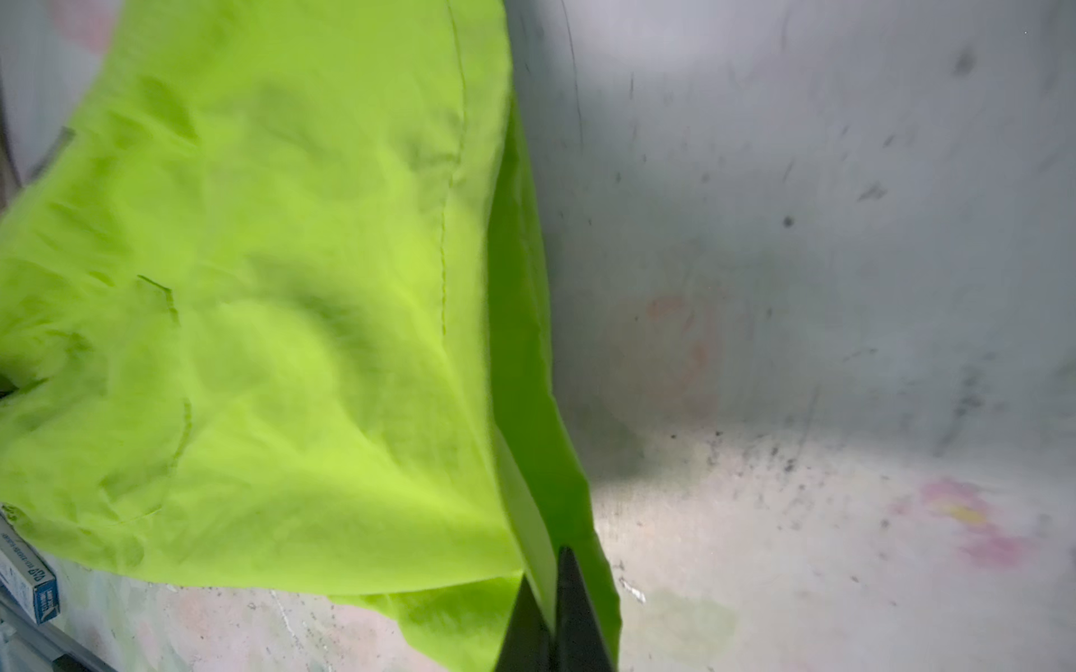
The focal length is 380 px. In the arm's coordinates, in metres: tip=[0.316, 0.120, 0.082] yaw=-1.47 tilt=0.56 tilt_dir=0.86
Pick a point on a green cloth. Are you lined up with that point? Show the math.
Green cloth: pixel (278, 414)
Spot straight below the gripper: (602, 476)
Gap right in the image: about -0.133 m
Gap up in the image: about 0.020 m
Image right, in the arm's axes = (cos(yaw), sin(yaw)) = (cos(-1.47), sin(-1.47)) = (0.101, -0.995)
Image up, in the arm's axes = (-sin(yaw), cos(yaw)) = (0.995, 0.101)
Move = gap right * image right + gap up * image up = -0.133 * (0.101, -0.995) + 0.020 * (0.995, 0.101) = (0.006, 0.134) m
Goal = tip + move = (0.316, 0.120) + (0.006, 0.134) = (0.322, 0.254) m
Length of the move = sqrt(0.006^2 + 0.134^2) = 0.134 m
Lined up (within 0.02 m)? 0.134 >= 0.02, so no
